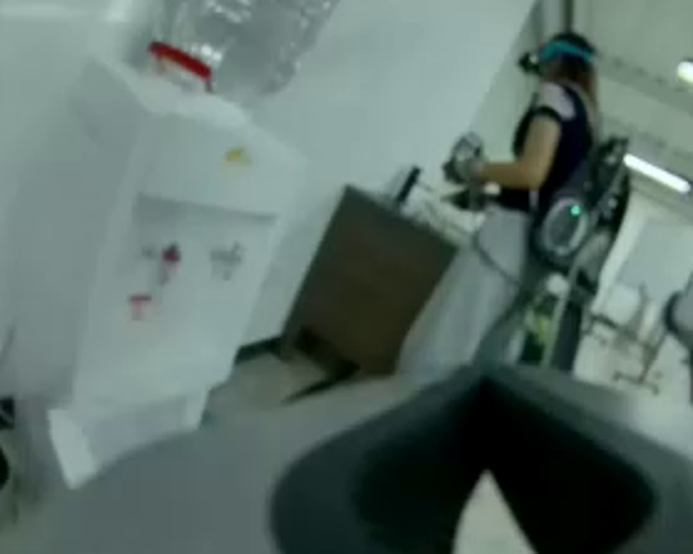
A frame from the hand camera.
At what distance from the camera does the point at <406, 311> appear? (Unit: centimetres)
127.0 cm
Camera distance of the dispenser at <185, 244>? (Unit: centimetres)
56.0 cm
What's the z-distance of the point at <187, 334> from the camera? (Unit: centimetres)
66.1 cm
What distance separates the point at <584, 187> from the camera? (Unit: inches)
31.7 in
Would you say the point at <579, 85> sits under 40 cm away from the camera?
No
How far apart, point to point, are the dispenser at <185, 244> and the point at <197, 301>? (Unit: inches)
4.6 in
